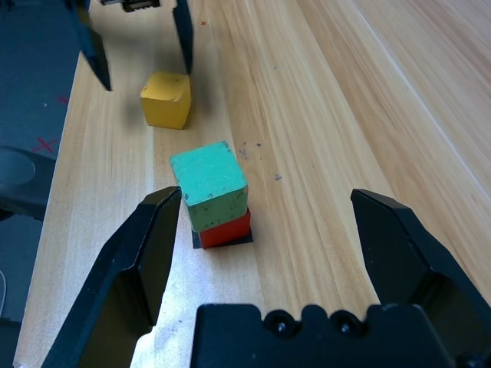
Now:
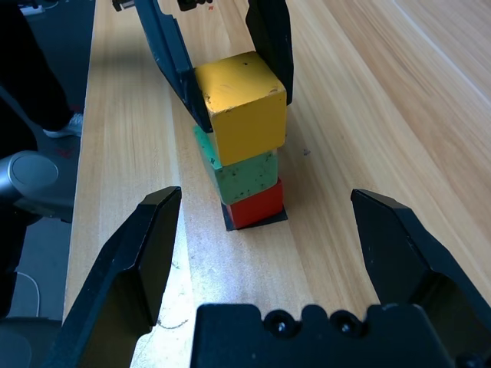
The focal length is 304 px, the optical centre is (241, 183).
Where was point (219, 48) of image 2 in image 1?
[206, 66]
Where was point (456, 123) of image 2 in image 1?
[419, 161]
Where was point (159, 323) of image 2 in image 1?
hidden
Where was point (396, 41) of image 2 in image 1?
[374, 75]
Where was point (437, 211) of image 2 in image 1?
hidden
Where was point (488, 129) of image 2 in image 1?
[446, 170]
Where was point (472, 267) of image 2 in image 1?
hidden
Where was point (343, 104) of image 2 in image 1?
[317, 133]
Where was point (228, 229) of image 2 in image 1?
[194, 247]
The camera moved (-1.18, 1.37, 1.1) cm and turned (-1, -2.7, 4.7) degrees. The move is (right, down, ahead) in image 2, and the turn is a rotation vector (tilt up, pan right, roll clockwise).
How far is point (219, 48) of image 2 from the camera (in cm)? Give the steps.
Match in image 1: (206, 66)
Lens distortion: small
With the camera's turn undone = (206, 66) rotated by (1, 2.7, -4.7) degrees = (211, 63)
Shift in y = 63 - 48 = 15 px
Pixels from centre = 63 - 183 = -120 px
Depth = (focal length * move down - pixels from centre * move ahead) / shift = (304 * 1.37 - (-120) * 1.1) / 15 = (416.48 - (-132)) / 15 = 548.48 / 15 = 36.6 cm
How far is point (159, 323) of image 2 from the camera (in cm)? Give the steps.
Match in image 1: hidden, so can't triangulate
Depth ~ 20.6 cm
